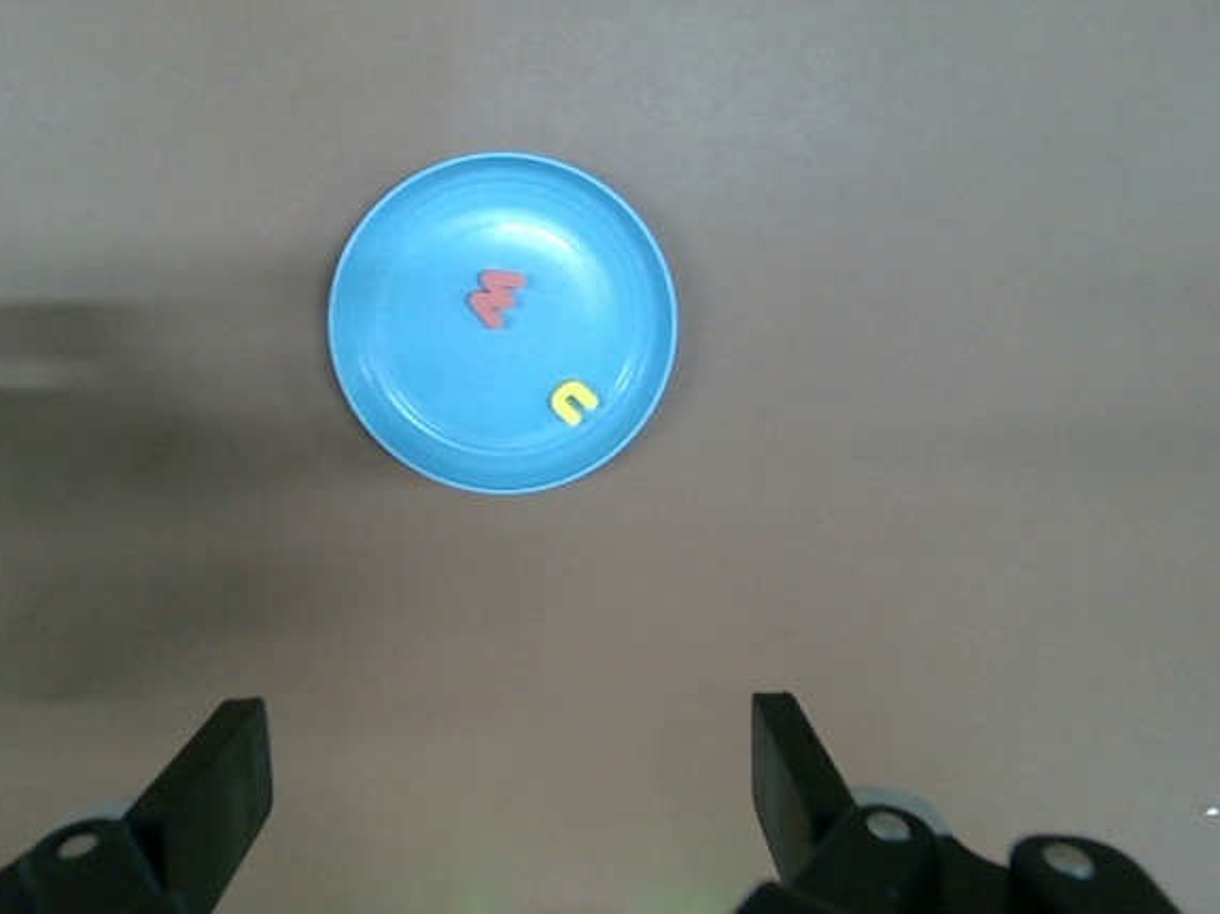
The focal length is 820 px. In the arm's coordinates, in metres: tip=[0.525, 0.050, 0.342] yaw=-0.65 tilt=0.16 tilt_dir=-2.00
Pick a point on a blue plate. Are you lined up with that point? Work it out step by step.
Blue plate: pixel (503, 314)
Going straight down, the gripper lands at: (523, 357)
Offset right in the picture ≈ -0.010 m
Offset up in the picture ≈ 0.026 m
Picture right, in the arm's axes = (cos(yaw), sin(yaw)) = (cos(-0.65), sin(-0.65)) = (0.796, -0.605)
Picture up, in the arm's axes = (-sin(yaw), cos(yaw)) = (0.605, 0.796)
Move = offset right * picture right + offset up * picture up = -0.010 * (0.796, -0.605) + 0.026 * (0.605, 0.796) = (0.008, 0.027) m
Goal = tip + move = (0.525, 0.050) + (0.008, 0.027) = (0.533, 0.077) m
Length of the move = sqrt(0.008^2 + 0.027^2) = 0.028 m
Lined up (within 0.02 m)? 0.028 >= 0.02, so no
